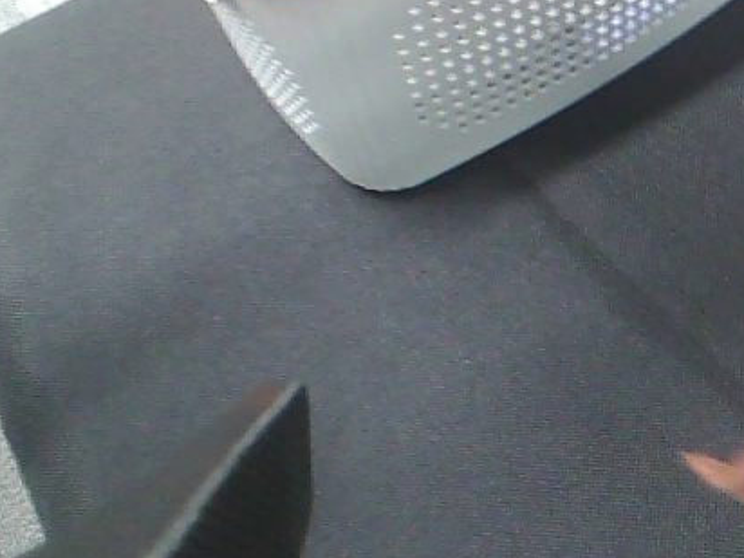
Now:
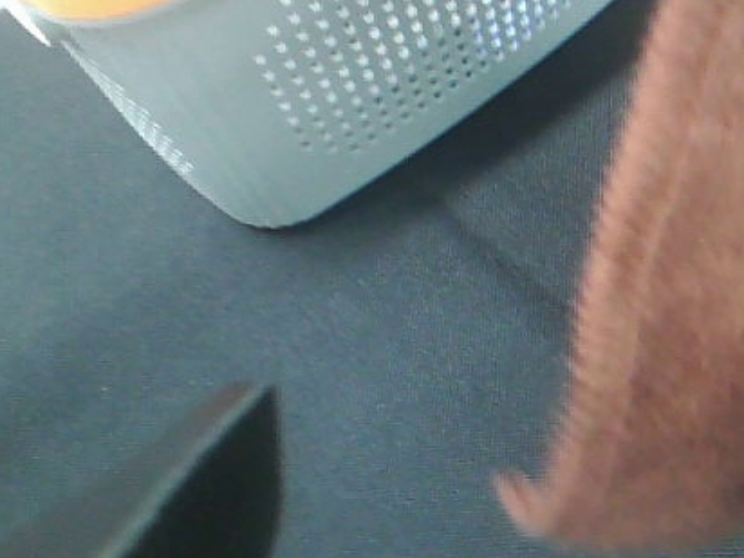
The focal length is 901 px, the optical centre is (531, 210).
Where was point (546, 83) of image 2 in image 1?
[640, 84]
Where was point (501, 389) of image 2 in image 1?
[575, 360]
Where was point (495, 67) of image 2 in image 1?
[597, 65]
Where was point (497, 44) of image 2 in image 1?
[602, 44]
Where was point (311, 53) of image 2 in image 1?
[442, 35]
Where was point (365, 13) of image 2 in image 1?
[494, 4]
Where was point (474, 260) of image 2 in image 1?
[559, 241]
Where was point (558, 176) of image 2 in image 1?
[645, 171]
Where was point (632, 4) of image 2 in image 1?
[732, 19]
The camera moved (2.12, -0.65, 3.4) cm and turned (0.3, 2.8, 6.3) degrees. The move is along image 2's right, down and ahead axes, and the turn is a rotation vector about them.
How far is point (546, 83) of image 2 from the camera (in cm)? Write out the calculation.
Match in image 1: (640, 84)
Lens distortion: small
With the camera's turn undone = (640, 84) rotated by (-0.3, -2.8, -6.3) degrees = (581, 81)
Disparity in x = 581 - 546 = 35 px
Pixels from centre = 581 - 531 = 50 px
Depth = (focal length * move right - pixels from centre * move ahead) / disparity = (901 * 2.12 - 50 * 3.4) / 35 = (1910.12 - 170) / 35 = 1740.12 / 35 = 49.7 cm
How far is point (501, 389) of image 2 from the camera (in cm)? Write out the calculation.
Match in image 1: (575, 360)
Lens distortion: small
With the camera's turn undone = (575, 360) rotated by (-0.3, -2.8, -6.3) degrees = (547, 361)
Disparity in x = 547 - 501 = 46 px
Pixels from centre = 547 - 531 = 16 px
Depth = (focal length * move right - pixels from centre * move ahead) / disparity = (901 * 2.12 - 16 * 3.4) / 46 = (1910.12 - 54.4) / 46 = 1855.72 / 46 = 40.3 cm
